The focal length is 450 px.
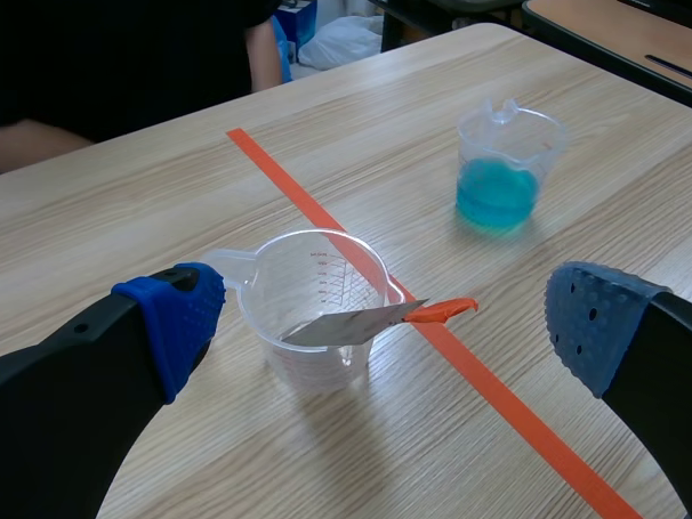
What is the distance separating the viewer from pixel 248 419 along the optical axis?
0.306 meters

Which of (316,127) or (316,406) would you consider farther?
(316,127)

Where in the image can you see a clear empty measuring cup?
(314, 307)

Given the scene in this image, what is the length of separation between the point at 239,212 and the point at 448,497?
0.304 metres

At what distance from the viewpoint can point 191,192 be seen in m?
0.457

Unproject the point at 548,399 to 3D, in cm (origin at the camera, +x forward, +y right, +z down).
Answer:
(32.0, 14.6, 10.1)

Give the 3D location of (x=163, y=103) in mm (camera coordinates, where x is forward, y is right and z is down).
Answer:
(639, -259, -223)

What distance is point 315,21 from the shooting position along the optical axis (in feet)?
7.763

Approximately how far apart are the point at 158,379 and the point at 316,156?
0.431m

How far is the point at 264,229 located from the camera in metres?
0.424

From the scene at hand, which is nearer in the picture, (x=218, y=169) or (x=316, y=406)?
(x=316, y=406)

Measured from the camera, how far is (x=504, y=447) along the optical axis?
0.297 m

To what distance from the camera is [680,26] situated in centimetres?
80.7

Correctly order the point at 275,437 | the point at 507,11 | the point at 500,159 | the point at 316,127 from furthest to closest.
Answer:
the point at 507,11, the point at 316,127, the point at 500,159, the point at 275,437

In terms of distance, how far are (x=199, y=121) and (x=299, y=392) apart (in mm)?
370

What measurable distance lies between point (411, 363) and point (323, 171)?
0.783ft

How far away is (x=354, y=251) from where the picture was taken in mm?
303

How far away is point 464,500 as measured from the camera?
27.6 centimetres
